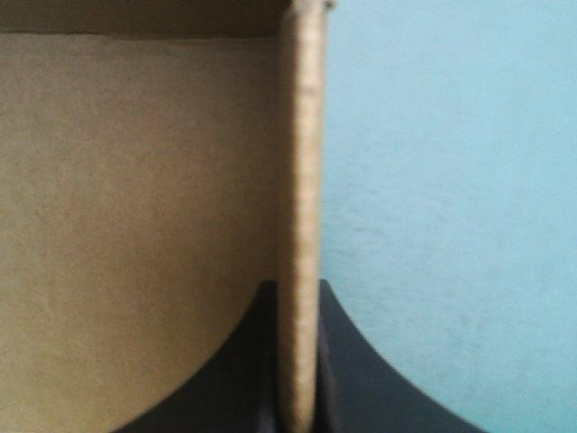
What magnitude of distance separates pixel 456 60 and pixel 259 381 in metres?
0.238

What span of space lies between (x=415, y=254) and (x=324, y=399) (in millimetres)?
192

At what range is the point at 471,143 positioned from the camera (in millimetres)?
258

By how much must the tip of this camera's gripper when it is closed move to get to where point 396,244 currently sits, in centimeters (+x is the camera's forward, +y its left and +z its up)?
(12.8, -6.0, 0.5)

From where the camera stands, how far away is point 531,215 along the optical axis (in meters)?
0.258

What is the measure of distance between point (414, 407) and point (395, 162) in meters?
0.198

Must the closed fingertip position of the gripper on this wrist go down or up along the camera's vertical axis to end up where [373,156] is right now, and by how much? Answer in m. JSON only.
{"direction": "up", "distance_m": 0.054}

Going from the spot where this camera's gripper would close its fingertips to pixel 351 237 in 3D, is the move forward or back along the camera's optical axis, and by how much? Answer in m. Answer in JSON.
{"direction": "forward", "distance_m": 0.126}

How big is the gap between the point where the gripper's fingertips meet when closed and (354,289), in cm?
13.1

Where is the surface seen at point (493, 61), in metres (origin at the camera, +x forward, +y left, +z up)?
(0.261, -0.120, 0.078)

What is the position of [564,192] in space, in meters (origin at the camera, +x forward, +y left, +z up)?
(0.261, -0.161, 0.002)

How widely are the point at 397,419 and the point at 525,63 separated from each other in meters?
0.259

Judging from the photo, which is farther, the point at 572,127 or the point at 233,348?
the point at 572,127

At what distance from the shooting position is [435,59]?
0.847 ft

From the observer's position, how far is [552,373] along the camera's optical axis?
0.833ft

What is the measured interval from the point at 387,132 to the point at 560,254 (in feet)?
0.401

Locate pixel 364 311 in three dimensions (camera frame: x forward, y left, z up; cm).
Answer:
(24.7, -4.2, -6.4)

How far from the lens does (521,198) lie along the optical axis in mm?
258

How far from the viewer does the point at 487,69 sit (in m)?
0.261

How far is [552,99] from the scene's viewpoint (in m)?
0.263

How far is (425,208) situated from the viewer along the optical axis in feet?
0.830

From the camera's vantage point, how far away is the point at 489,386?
0.250 m

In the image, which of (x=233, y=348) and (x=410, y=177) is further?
(x=410, y=177)

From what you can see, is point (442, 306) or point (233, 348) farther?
point (442, 306)

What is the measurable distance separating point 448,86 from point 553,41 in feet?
0.230
